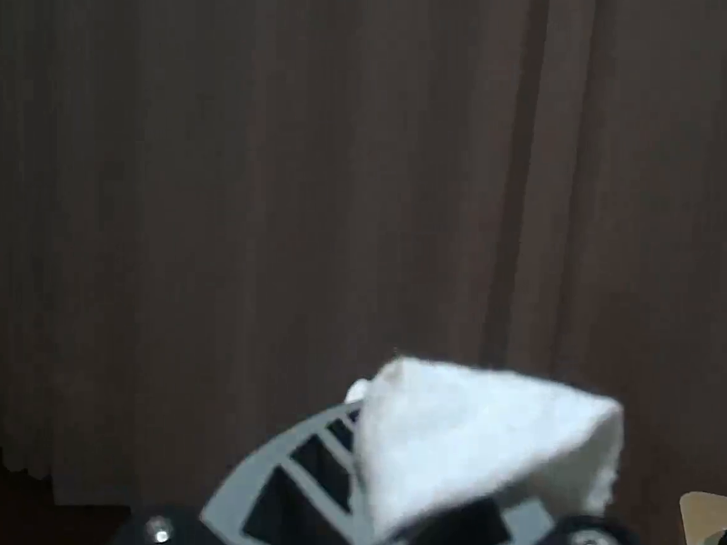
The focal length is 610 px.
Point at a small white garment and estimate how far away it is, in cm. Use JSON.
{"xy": [446, 435], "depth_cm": 9.2}
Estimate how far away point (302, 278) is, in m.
1.093
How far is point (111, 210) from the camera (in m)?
1.194
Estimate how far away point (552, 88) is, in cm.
84.7
